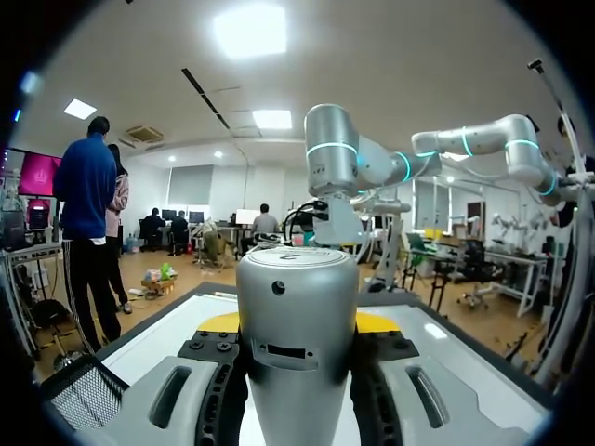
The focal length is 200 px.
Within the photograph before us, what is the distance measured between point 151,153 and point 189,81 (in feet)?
10.036

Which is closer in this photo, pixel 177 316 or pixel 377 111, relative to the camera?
pixel 177 316

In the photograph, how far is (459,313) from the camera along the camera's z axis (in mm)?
1683

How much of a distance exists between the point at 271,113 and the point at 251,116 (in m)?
0.369

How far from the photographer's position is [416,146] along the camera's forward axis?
0.580 m

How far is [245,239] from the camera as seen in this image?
4.087 m

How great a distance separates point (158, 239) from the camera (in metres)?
4.311

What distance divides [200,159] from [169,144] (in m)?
1.036

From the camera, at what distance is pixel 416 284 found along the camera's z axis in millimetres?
2920

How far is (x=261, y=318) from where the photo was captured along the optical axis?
67 mm

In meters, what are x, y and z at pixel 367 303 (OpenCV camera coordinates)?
(0.178, 0.201, 0.491)

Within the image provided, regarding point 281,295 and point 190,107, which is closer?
point 281,295

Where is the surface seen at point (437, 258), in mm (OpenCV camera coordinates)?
(1355, 290, 1625)

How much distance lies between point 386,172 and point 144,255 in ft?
16.616

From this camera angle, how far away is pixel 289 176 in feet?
15.599

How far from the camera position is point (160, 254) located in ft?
12.829

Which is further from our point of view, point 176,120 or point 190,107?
point 176,120

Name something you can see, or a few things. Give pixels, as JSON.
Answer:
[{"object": "black mesh basket", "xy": [85, 395]}]
